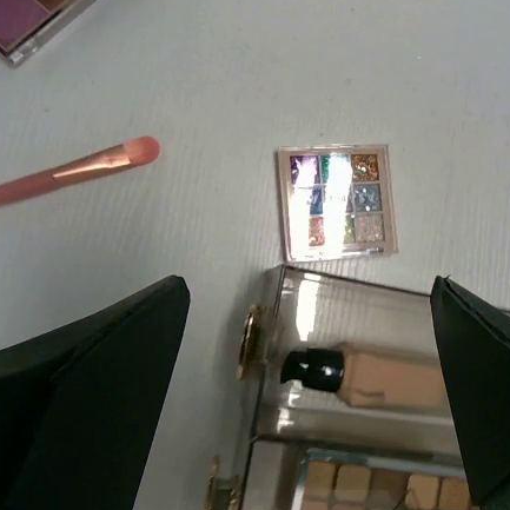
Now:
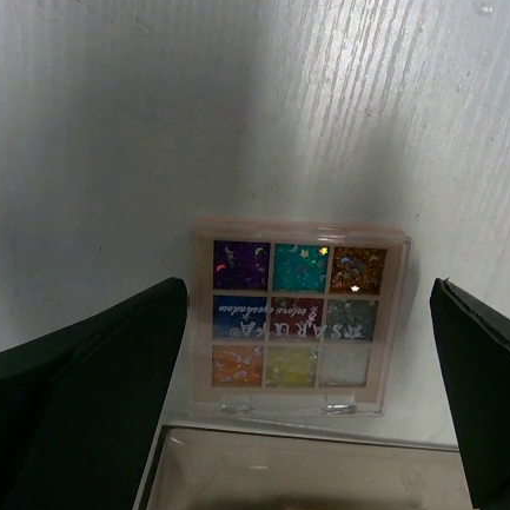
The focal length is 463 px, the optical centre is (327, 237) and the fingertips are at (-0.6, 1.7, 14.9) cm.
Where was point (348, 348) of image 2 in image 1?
[369, 215]
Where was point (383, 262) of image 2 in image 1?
[378, 164]
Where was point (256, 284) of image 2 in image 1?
[314, 181]
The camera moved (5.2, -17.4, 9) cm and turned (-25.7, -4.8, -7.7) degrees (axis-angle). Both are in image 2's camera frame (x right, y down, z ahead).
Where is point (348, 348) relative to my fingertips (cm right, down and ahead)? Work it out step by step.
In image 1: (369, 215)
Lens distortion: small
Corrected for the turn = (369, 215) rotated by (25.7, 4.8, 7.7) degrees = (436, -5)
Disparity in y = -5 - 348 = -353 px
Pixels from centre = -5 - 237 = -242 px
Depth = (focal length × move down - pixels from centre × move ahead) / disparity = (463 × (-17.4) - (-242) × 9) / (-353) = (-8056.2 - (-2178)) / (-353) = -5878.2 / (-353) = 16.7 cm
Right of the camera = (x - centre x) × depth / focal length = (348 - 327) × 16.7 / 463 = 0.8 cm
Down from the camera = (y - centre y) × depth / focal length = (348 - 237) × 16.7 / 463 = 4.0 cm
From the fingertips = (right, down, depth) - fingertips = (0.8, 4.0, 16.7) - (-0.6, 1.7, 14.9) = (1.4, 2.3, 1.8) cm
Would closing now pinch that exact spot? no
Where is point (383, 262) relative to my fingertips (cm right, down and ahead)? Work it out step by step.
In image 1: (378, 164)
Lens distortion: small
Corrected for the turn = (378, 164) rotated by (25.7, 4.8, 7.7) degrees = (460, -73)
Disparity in y = -73 - 262 = -335 px
Pixels from centre = -73 - 237 = -310 px
Depth = (focal length × move down - pixels from centre × move ahead) / disparity = (463 × (-17.4) - (-310) × 9) / (-335) = (-8056.2 - (-2790)) / (-335) = -5266.2 / (-335) = 15.7 cm
Right of the camera = (x - centre x) × depth / focal length = (383 - 327) × 15.7 / 463 = 1.9 cm
Down from the camera = (y - centre y) × depth / focal length = (262 - 237) × 15.7 / 463 = 0.8 cm
From the fingertips = (right, down, depth) - fingertips = (1.9, 0.8, 15.7) - (-0.6, 1.7, 14.9) = (2.5, -0.9, 0.8) cm
Would closing now pinch that exact spot? maybe
